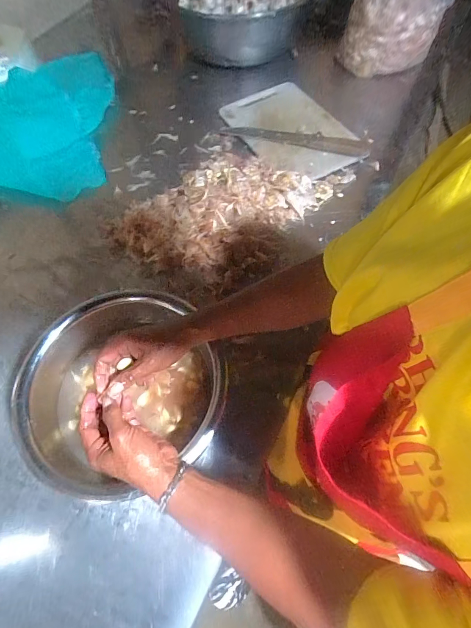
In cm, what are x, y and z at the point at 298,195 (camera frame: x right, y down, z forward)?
(13.9, -26.0, 72.7)

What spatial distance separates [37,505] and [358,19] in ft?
4.15

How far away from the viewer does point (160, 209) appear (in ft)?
2.25

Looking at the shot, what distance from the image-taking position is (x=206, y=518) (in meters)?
0.34

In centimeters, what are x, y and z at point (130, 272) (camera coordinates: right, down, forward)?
(-21.2, -8.3, 66.9)

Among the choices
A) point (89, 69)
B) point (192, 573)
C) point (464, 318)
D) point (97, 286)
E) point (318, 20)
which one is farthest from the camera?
point (318, 20)

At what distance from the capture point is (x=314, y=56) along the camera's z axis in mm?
1050

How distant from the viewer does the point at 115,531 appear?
474mm

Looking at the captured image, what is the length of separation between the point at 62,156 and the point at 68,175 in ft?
0.20

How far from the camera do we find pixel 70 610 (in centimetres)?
44.0

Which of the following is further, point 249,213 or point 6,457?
point 249,213

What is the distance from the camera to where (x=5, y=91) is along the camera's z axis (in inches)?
30.78

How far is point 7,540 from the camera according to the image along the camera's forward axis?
0.54 m

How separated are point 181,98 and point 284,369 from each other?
0.81 meters

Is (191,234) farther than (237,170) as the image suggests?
No

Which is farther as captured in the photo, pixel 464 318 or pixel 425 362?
pixel 425 362

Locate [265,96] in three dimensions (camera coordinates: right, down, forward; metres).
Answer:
(0.081, -0.587, 0.897)

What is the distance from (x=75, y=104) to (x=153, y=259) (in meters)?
0.52

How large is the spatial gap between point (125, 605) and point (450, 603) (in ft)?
1.35

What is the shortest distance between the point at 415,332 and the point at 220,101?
0.96 meters

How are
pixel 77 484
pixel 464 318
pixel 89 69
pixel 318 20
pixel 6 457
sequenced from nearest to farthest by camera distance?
pixel 464 318 → pixel 77 484 → pixel 6 457 → pixel 89 69 → pixel 318 20

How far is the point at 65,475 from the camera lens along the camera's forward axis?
413 millimetres

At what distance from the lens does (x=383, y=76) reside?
3.032 ft
